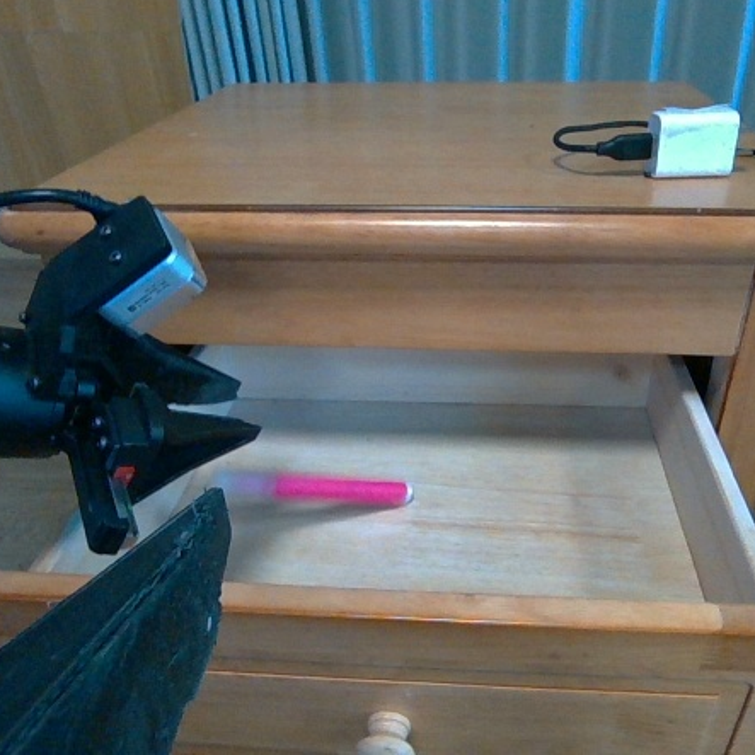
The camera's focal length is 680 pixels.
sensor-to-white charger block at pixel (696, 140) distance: 15.1 in.
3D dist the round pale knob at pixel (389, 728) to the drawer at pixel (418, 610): 2.6 in.
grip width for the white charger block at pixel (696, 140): 1.9 in.
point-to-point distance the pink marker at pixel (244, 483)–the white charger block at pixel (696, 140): 14.2 in.
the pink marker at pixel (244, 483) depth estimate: 18.4 in.
